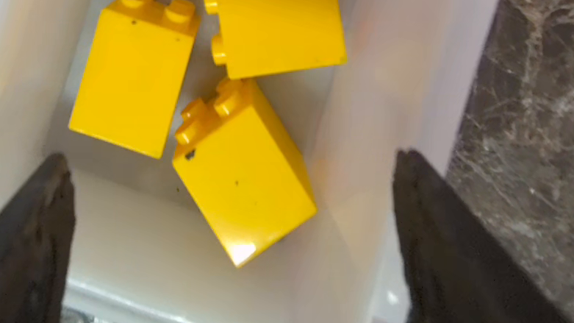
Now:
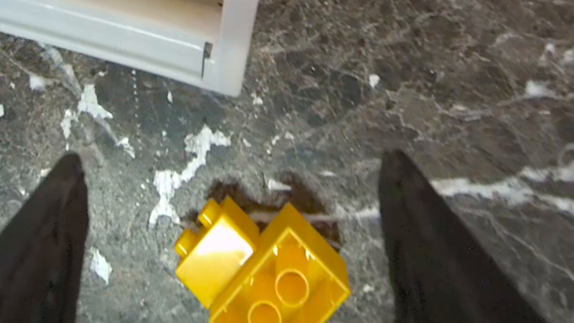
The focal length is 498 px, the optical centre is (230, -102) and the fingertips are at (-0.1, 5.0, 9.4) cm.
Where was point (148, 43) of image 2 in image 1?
out of view
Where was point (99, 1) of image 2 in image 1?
[140, 278]
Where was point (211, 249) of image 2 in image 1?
out of view
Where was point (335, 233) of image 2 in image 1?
out of view
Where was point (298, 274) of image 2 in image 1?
out of view
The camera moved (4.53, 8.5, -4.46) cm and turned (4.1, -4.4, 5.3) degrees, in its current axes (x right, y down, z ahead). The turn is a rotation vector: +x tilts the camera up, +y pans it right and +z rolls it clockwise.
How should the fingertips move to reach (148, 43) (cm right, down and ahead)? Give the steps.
Same point in image 1: out of view, so can't triangulate
Depth by eye ≈ 18.7 cm
Right of the camera ≈ -3.1 cm
Down from the camera ≈ 5.1 cm
From the fingertips = (right, down, depth) - fingertips = (-3.1, 5.1, 18.7) - (-0.1, 5.0, 9.4) = (-3.0, 0.1, 9.3) cm
Is that point where the fingertips would close? no
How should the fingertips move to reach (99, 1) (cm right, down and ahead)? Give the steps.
Same point in image 1: (140, 278)
Lens distortion: small
Corrected for the turn = (140, 278) rotated by (-4.1, 4.4, -5.3) degrees = (214, 340)
Parallax in y = 340 - 1 = 339 px
Pixels from centre = 340 - (-102) = 442 px
Depth = (focal length × move down - pixels from centre × move ahead) / parallax = (498 × 8.5 - 442 × (-4.46)) / 339 = (4233 - (-1971.32)) / 339 = 6204.32 / 339 = 18.3 cm
Right of the camera ≈ -4.8 cm
Down from the camera ≈ 3.5 cm
From the fingertips = (right, down, depth) - fingertips = (-4.8, 3.5, 18.3) - (-0.1, 5.0, 9.4) = (-4.7, -1.5, 8.9) cm
Is that point where the fingertips would close? no
